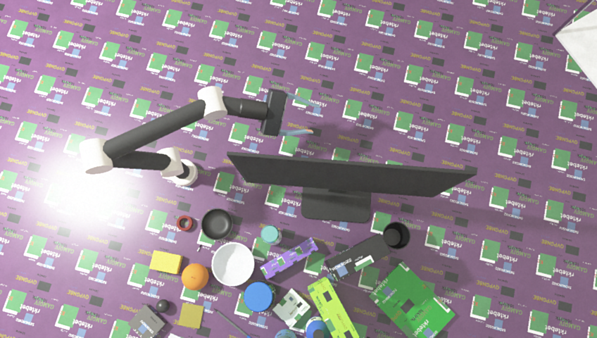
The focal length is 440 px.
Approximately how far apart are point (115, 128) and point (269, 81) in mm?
537

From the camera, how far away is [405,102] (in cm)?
147.2

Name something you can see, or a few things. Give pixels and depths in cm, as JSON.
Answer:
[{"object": "book", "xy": [411, 303], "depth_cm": 132.2}, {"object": "box", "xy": [331, 310], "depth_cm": 114.4}, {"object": "cup", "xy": [396, 235], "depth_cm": 137.5}, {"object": "monitor", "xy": [345, 180], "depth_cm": 114.6}]

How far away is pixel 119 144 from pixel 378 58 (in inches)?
35.28

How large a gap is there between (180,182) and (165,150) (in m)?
0.17

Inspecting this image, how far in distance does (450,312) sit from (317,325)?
414 mm

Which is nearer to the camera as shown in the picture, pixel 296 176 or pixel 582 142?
pixel 296 176

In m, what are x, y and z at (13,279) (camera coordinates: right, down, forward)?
(-0.890, 0.343, 1.369)

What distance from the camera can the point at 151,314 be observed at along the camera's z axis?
1.31 m

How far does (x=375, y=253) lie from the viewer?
1158 millimetres

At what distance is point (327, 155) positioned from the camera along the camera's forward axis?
143.8 cm

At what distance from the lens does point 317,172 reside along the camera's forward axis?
3.517 feet

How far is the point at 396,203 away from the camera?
1400 mm

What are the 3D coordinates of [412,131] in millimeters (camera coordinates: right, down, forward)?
(375, -124, 1450)

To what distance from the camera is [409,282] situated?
1.33m

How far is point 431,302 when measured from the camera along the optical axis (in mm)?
1322

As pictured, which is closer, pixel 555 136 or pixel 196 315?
pixel 196 315

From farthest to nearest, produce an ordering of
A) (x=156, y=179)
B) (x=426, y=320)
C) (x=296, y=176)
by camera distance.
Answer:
(x=156, y=179), (x=426, y=320), (x=296, y=176)
